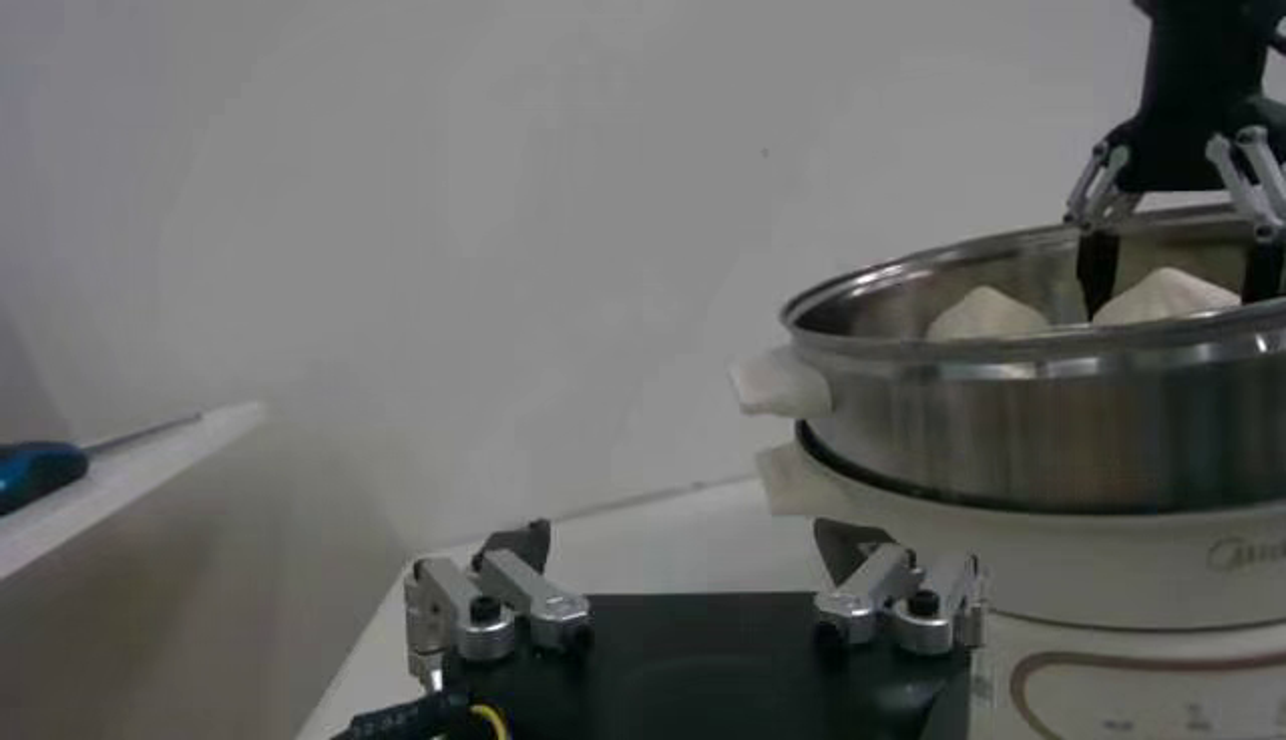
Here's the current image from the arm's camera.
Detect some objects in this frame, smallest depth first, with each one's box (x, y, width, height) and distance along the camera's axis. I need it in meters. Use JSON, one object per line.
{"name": "stainless steel steamer pot", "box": [733, 207, 553, 306], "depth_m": 0.234}
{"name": "white electric cooker", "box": [731, 0, 555, 740], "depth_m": 0.250}
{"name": "white steamed bun", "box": [1091, 267, 149, 59], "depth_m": 0.358}
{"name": "blue handled tool", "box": [0, 414, 201, 101], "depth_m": 0.405}
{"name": "white steamed bun", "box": [926, 286, 125, 56], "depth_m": 0.413}
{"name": "white shelf", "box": [0, 402, 263, 179], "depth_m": 0.426}

